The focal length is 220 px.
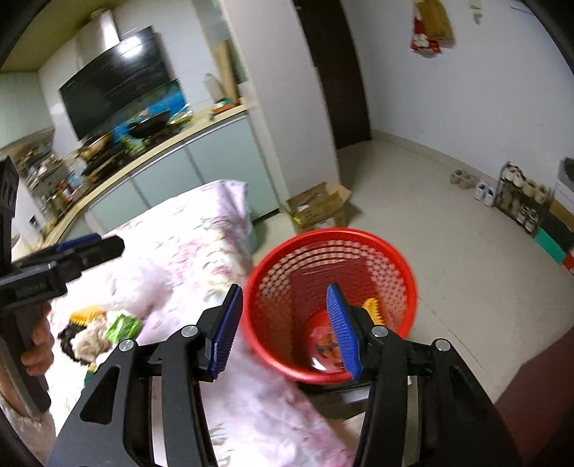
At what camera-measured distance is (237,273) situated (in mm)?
296

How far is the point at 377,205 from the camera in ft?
4.33

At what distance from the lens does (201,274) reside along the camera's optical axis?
0.939 feet

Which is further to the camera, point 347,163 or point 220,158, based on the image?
point 347,163

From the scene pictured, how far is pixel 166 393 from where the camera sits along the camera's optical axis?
0.04m

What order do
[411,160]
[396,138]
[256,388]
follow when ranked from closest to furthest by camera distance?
[256,388]
[411,160]
[396,138]

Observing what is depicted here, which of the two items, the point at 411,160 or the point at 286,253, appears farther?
the point at 411,160

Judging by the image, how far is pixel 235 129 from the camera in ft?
3.59

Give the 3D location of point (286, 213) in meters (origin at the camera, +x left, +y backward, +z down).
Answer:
(-0.011, -1.494, -0.148)

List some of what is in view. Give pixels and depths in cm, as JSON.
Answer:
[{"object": "cloth", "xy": [201, 230], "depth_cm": 37.0}, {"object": "cardboard box", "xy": [316, 208], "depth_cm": 107.4}, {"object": "green wrapper", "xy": [124, 327], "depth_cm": 22.4}]

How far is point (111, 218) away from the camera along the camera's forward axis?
3.384ft

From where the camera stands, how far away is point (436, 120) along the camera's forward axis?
1.31m

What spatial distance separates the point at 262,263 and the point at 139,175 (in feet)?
3.64

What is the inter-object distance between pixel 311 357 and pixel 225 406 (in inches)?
8.54

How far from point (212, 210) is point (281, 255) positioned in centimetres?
18.8

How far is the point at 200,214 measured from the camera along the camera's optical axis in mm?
415

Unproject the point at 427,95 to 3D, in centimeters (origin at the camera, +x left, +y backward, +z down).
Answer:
(-114.9, -123.0, -113.1)

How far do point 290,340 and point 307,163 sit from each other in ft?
3.05
